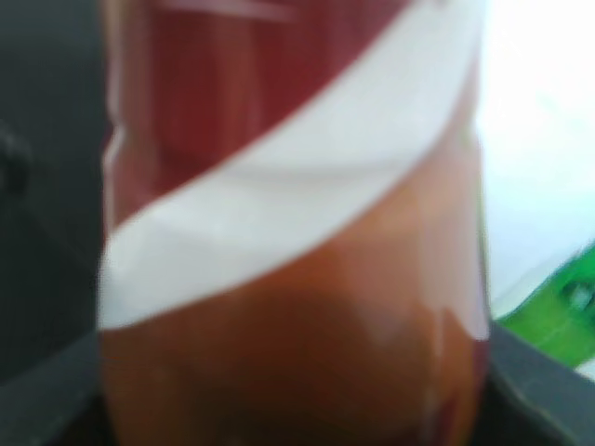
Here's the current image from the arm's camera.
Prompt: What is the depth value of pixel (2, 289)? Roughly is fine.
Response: 20 cm

